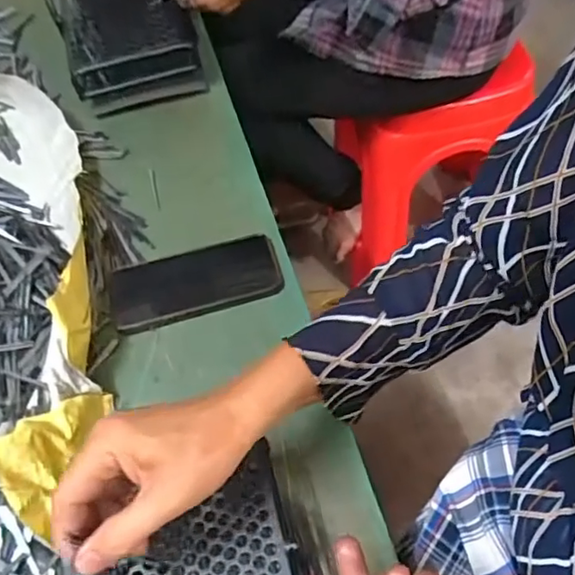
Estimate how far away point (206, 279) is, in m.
0.562
